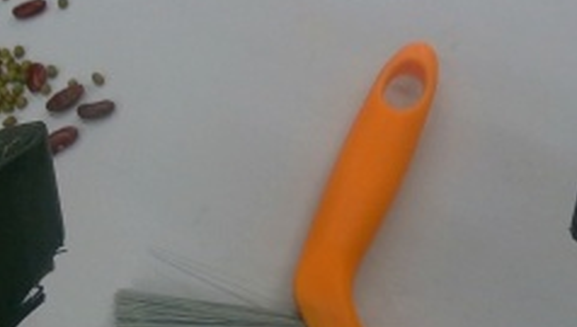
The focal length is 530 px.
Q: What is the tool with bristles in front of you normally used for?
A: It is normally used for sweeping or brushing up loose bits.
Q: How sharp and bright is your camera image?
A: Slightly soft and rather dim.
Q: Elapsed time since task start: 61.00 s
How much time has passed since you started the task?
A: 61.00 s
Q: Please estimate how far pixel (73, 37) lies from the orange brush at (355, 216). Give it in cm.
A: 15.2 cm
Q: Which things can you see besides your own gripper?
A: An orange-handled brush, red beans and small green beans.
